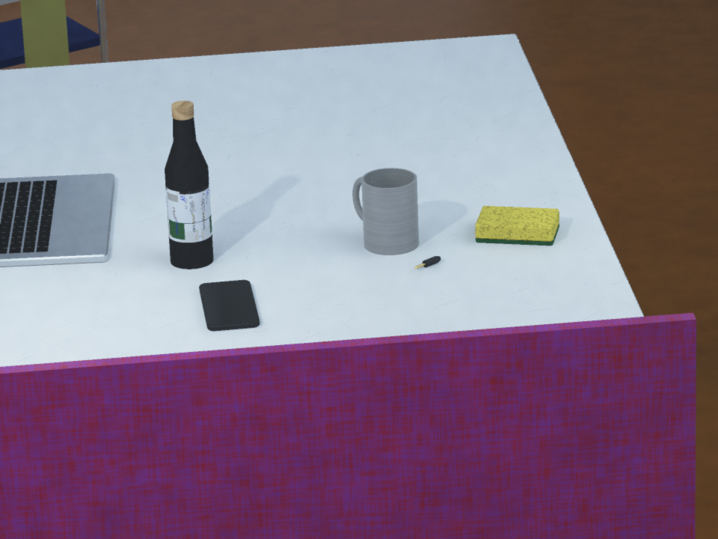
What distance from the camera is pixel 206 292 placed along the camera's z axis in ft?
14.668

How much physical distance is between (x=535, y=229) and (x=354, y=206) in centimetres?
25.9

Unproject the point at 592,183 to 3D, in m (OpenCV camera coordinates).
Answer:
(0.490, -0.180, 6.959)

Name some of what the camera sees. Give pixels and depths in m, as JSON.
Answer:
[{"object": "phone", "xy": [229, 305], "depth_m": 4.427}, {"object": "bottle", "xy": [188, 194], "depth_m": 4.520}]

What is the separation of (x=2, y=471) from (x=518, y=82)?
4.734 ft

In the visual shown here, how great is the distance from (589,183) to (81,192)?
2.330 m

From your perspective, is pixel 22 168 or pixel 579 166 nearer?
pixel 22 168

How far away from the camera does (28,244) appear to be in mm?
4632

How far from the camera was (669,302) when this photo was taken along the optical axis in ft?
20.971

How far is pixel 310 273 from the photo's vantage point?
4.536 meters

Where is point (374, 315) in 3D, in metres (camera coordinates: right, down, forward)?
(0.020, 0.061, 4.402)

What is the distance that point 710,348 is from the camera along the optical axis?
20.329 feet

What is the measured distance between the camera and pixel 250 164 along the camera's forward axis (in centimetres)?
491.4

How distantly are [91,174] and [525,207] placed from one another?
664mm

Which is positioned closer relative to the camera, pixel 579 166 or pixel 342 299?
pixel 342 299

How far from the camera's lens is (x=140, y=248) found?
4639 millimetres

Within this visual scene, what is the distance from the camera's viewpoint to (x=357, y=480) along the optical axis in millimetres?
4094

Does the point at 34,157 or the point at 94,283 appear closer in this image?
the point at 94,283
